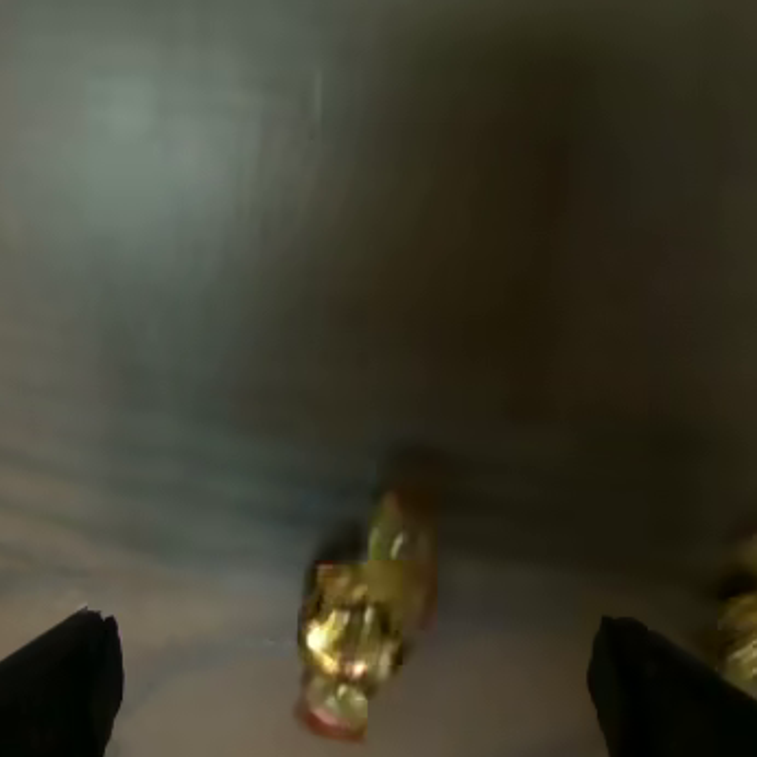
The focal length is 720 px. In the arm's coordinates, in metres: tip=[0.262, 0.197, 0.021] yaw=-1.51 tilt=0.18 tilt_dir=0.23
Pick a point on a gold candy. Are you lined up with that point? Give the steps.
Gold candy: pixel (364, 609)
Going straight down, the gripper lands at: (375, 494)
Error right in the image ≈ -0.002 m
Error up in the image ≈ -0.017 m
Image right, in the arm's axes = (cos(yaw), sin(yaw)) = (cos(-1.51), sin(-1.51)) = (0.061, -0.998)
Image up, in the arm's axes = (-sin(yaw), cos(yaw)) = (0.998, 0.061)
Move = error right · image right + error up · image up = -0.002 · (0.061, -0.998) + (-0.017) · (0.998, 0.061) = (-0.017, 0.001) m
New position = tip + move = (0.262, 0.197) + (-0.017, 0.001) = (0.245, 0.198) m
Length of the move = √((-0.017)² + 0.001²) = 0.017 m
Lined up (within 0.02 m)? 0.017 < 0.02, so yes
